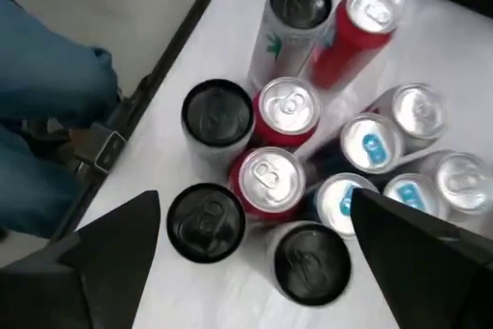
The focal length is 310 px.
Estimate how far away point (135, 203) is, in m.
0.09
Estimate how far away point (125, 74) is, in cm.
123.8
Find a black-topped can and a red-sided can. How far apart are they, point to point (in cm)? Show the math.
Black-topped can: pixel (206, 217), depth ≈ 21.7 cm
Red-sided can: pixel (268, 176), depth ≈ 25.5 cm
Difference in the image plane ≈ 5.5 cm
Depth difference = 25.5 − 21.7 = 3.8 cm
Distance = √(difference in the image plane² + depth difference²) = √(5.5² + 3.8²) = 6.7 cm
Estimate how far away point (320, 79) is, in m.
0.39
